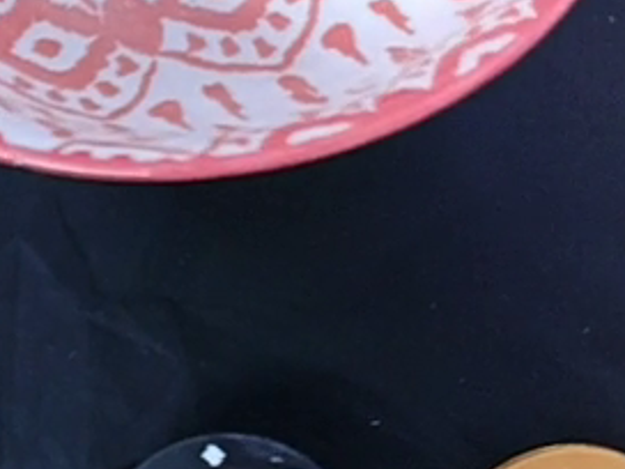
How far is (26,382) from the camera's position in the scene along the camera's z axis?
12.3 cm

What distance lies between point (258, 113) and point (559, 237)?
0.06 metres

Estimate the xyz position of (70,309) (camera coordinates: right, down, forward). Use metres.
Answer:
(-0.040, 0.012, 0.125)

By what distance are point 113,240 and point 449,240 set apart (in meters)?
0.06

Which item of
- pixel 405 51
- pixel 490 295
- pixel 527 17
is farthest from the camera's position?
pixel 490 295

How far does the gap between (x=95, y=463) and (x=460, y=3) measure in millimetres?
91

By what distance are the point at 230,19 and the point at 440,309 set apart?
5.8cm

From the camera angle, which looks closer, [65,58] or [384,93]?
[384,93]

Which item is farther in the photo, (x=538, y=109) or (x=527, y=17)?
(x=538, y=109)

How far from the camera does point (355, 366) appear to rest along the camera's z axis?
0.13 metres

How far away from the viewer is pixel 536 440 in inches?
4.92

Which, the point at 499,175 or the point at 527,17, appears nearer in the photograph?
the point at 527,17

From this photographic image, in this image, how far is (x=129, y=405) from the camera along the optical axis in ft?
0.40

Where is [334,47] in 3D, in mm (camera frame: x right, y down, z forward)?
(3, -28, 117)

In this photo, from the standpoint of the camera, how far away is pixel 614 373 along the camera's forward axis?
0.13 metres

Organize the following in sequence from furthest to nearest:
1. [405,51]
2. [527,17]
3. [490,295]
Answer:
[490,295] > [405,51] > [527,17]

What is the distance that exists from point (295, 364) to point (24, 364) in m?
0.04

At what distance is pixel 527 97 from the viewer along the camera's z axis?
13.4 cm

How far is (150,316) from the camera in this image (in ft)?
0.41

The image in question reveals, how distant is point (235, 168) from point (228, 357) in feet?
0.19

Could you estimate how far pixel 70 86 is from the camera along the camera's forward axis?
0.11 meters

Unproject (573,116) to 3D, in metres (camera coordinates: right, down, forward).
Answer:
(0.047, -0.021, 0.134)

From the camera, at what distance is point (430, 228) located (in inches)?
5.10
